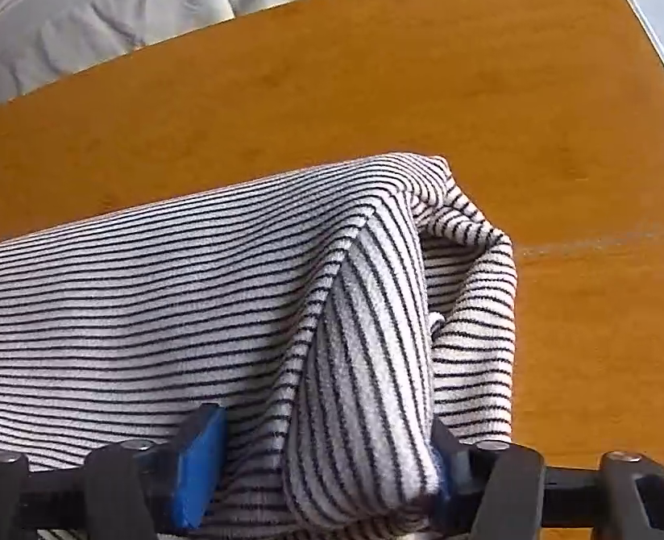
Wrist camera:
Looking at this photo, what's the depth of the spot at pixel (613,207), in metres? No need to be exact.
0.21
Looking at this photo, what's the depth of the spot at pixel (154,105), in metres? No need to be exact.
0.38
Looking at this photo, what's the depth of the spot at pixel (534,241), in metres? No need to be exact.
0.21
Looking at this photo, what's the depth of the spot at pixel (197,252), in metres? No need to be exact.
0.17
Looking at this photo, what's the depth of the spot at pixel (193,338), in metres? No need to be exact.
0.15
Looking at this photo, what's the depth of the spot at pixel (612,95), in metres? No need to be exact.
0.25
